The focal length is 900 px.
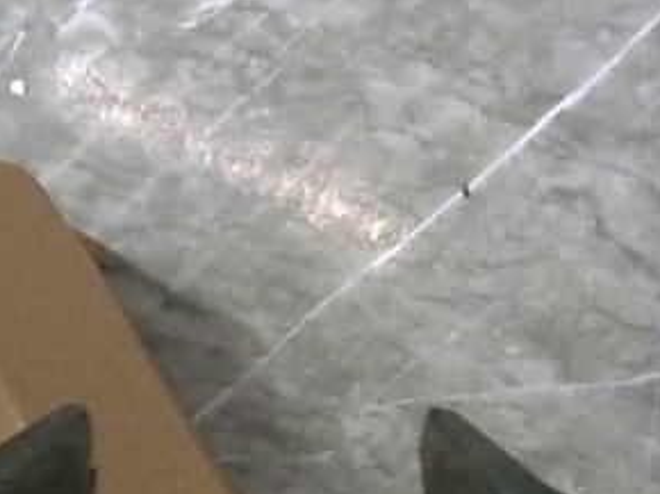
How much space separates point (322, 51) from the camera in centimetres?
31.3

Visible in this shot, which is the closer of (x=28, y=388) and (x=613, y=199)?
(x=28, y=388)

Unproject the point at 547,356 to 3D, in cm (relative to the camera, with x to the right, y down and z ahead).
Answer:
(6.8, 3.5, 28.4)

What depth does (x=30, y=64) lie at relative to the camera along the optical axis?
334 millimetres

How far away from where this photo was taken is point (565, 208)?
11.41 inches

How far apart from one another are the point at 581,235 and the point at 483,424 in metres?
0.067

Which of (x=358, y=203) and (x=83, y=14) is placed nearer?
(x=358, y=203)

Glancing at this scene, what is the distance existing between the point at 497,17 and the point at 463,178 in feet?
0.179

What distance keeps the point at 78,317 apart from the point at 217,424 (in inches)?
3.57

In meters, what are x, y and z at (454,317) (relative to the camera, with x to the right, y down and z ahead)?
(0.040, 0.023, 0.291)

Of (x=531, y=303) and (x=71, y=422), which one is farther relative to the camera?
(x=531, y=303)

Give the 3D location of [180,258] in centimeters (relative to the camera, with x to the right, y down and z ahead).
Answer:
(-5.2, 0.4, 31.1)

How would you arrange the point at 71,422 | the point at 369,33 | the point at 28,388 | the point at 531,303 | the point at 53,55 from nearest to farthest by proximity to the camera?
the point at 71,422
the point at 28,388
the point at 531,303
the point at 369,33
the point at 53,55

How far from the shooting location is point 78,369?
20.9 cm

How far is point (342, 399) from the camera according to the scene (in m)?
0.293

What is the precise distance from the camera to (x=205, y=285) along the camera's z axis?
1.011ft

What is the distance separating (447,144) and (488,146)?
0.52 inches

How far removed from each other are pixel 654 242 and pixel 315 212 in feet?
0.355

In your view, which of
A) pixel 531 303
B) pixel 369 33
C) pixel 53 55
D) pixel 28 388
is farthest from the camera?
pixel 53 55

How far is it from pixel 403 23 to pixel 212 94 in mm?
70

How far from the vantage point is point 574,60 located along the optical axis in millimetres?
297

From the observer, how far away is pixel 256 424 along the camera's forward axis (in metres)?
0.297

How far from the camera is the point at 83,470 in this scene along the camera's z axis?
130mm
